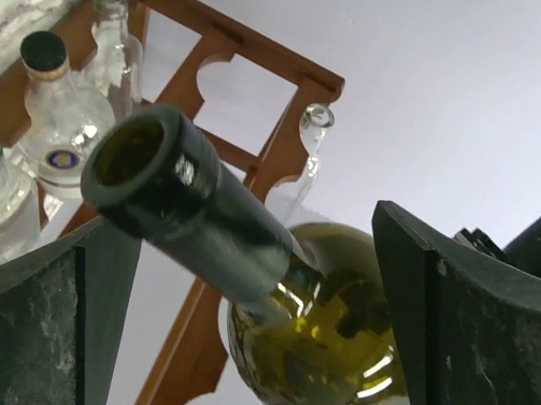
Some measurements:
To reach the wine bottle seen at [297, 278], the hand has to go right.
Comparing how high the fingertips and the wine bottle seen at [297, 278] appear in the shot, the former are higher.
